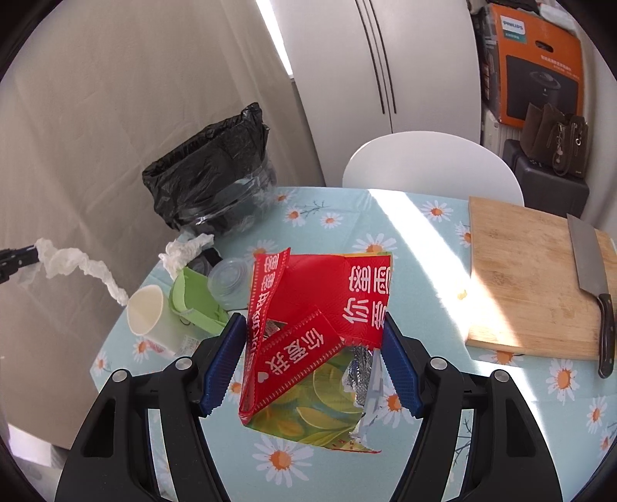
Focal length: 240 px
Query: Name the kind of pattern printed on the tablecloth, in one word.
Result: Floral
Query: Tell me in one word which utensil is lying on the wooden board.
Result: Knife
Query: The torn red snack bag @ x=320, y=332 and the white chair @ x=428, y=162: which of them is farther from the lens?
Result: white chair
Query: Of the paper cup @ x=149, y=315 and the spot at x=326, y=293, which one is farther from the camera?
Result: paper cup @ x=149, y=315
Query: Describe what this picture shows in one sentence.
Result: A gripper holds a torn red and green snack wrapper above a table with a light blue floral cloth, with a black-lined bin and some trash on the left and a wooden cutting board and knife on the right.
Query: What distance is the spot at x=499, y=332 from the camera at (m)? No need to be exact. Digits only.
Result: 0.18
